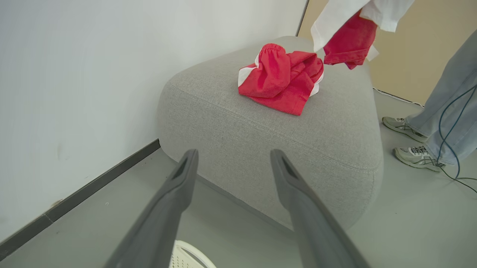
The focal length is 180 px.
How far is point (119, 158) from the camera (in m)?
0.56
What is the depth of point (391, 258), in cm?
50.6
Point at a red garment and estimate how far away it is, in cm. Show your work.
Location: (277, 85)
Endpoints: (266, 105), (295, 51)
Span in the image = sqrt((295 - 266)^2 + (105 - 51)^2) = 61 px
Physical span: about 11.6 cm
Distance from the camera = focal length * physical span / span in the image = 180 * 11.6 / 61 = 34.2 cm
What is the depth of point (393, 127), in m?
1.10
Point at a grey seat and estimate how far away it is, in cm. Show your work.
Location: (212, 121)
Endpoints: (158, 107), (382, 159)
Span in the image = sqrt((382 - 158)^2 + (159 - 107)^2) = 230 px
Physical span: about 50.6 cm
Distance from the camera = focal length * physical span / span in the image = 180 * 50.6 / 230 = 39.6 cm
